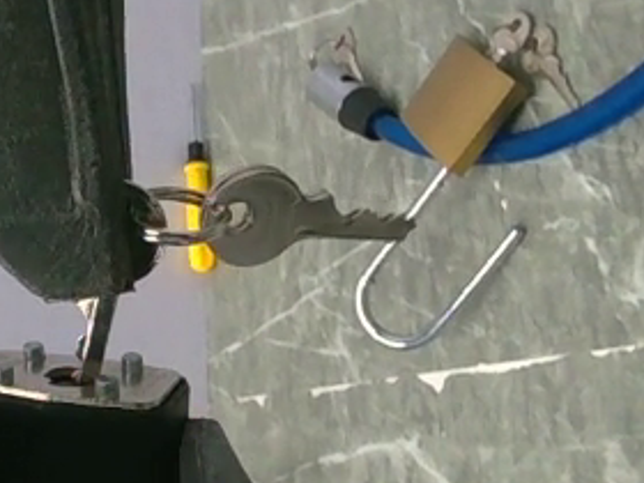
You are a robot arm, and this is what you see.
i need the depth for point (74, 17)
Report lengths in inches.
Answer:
4.7 in
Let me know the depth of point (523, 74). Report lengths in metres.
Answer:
0.449 m
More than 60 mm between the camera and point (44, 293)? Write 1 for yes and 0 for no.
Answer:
1
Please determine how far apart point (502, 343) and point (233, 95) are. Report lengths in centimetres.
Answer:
35.2 cm
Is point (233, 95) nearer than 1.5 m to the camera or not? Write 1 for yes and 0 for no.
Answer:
1
